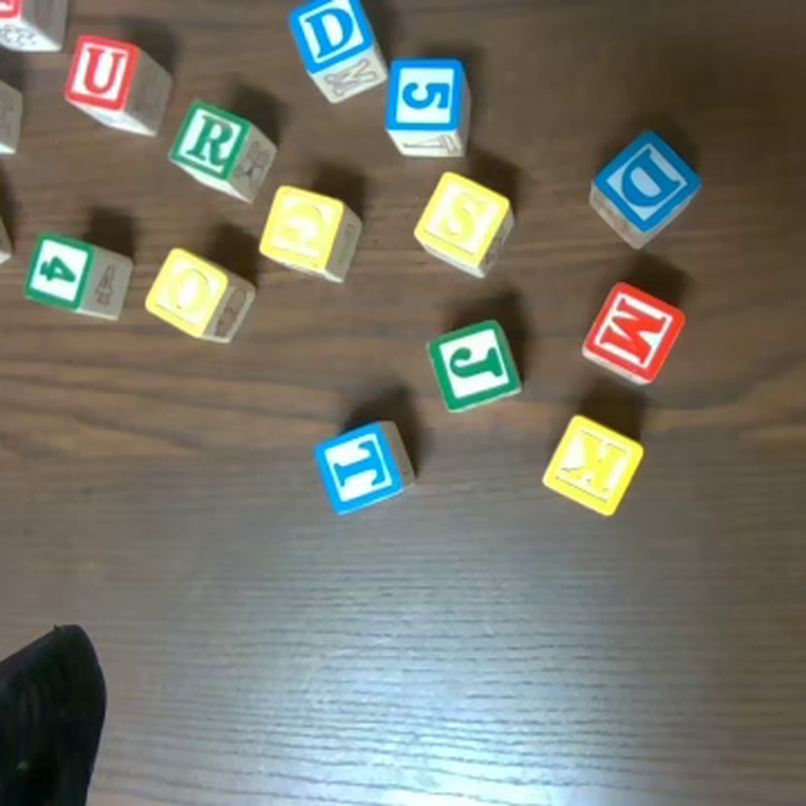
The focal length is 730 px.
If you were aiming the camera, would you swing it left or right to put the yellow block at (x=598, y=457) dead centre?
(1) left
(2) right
2
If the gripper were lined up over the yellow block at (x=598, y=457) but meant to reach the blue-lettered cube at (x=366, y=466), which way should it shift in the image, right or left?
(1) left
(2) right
1
